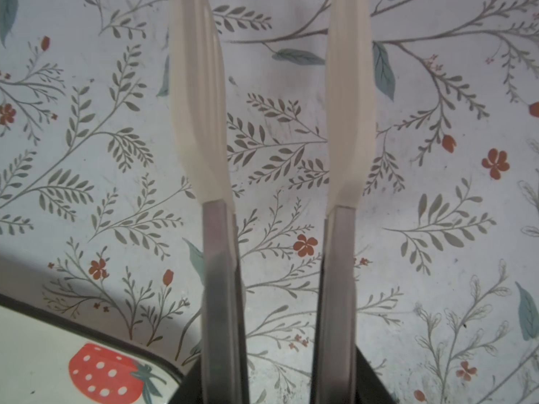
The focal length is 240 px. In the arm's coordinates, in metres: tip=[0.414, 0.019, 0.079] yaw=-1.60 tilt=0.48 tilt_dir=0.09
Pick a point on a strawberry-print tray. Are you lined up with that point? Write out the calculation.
Strawberry-print tray: at (28, 371)
Where the gripper would land: (285, 289)
Error right in the image ≈ -0.169 m
Error up in the image ≈ -0.051 m
Image right, in the arm's axes = (cos(yaw), sin(yaw)) = (cos(-1.60), sin(-1.60)) = (-0.029, -1.000)
Image up, in the arm's axes = (-sin(yaw), cos(yaw)) = (1.000, -0.029)
Move = error right × image right + error up × image up = -0.169 × (-0.029, -1.000) + (-0.051) × (1.000, -0.029) = (-0.046, 0.170) m
Target = tip + move = (0.414, 0.019) + (-0.046, 0.170) = (0.368, 0.189) m
Length of the move = √((-0.046)² + 0.170²) = 0.176 m
Lined up (within 0.02 m)? 0.176 ≥ 0.02, so no
